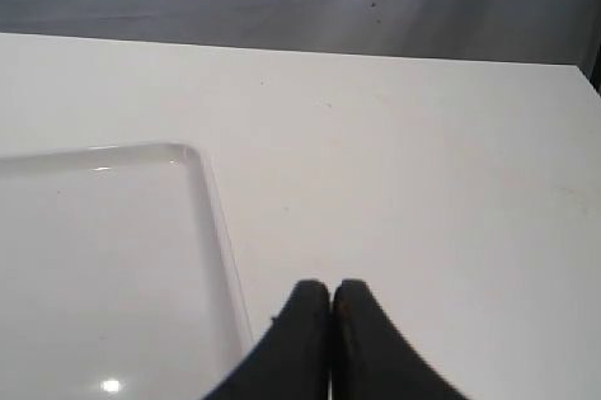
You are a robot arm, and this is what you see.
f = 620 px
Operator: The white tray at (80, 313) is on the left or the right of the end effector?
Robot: Left.
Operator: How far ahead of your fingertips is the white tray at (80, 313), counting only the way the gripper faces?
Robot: 207 mm.
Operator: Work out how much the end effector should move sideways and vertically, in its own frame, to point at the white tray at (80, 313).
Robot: Left by 134 mm; down by 118 mm.
